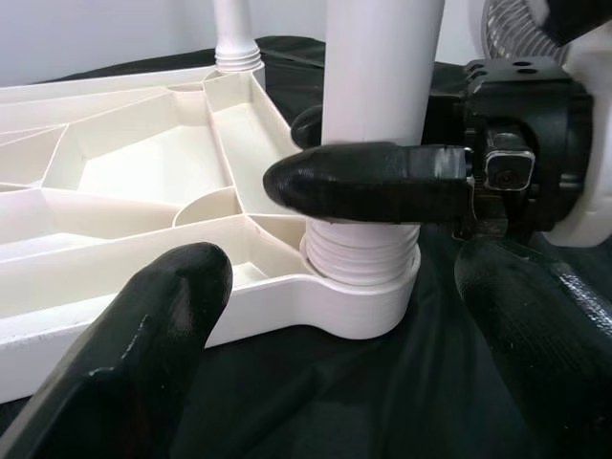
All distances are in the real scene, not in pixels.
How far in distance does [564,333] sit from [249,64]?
34.7 centimetres

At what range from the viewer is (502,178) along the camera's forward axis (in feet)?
0.330

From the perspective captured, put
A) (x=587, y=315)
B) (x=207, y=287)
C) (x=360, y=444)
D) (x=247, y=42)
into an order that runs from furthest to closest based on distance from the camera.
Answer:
(x=247, y=42)
(x=360, y=444)
(x=207, y=287)
(x=587, y=315)

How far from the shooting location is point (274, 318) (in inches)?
5.83

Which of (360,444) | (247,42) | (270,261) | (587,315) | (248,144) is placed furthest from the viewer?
(247,42)

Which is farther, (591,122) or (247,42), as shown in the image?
(247,42)

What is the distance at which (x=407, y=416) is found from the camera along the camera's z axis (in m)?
0.132

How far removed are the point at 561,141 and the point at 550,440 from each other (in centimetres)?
7.0

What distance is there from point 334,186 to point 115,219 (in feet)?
0.449

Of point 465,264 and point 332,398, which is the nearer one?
point 465,264

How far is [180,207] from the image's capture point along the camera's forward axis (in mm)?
180

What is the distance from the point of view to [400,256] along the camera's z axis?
0.136m

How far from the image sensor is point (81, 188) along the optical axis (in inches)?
9.35

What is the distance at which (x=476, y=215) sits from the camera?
10.6 centimetres

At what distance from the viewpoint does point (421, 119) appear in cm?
11.4

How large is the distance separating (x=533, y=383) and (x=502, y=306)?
15mm

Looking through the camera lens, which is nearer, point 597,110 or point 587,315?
point 587,315

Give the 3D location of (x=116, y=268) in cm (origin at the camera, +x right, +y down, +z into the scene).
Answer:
(-8.1, 1.7, 16.4)

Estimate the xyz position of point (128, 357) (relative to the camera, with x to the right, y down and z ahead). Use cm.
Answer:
(-2.7, 1.9, 5.8)

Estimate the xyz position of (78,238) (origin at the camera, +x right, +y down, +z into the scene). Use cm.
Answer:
(-11.5, 0.6, 19.4)

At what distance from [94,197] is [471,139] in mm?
170

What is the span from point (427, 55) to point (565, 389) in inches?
3.29

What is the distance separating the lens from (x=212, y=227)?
16.5 cm
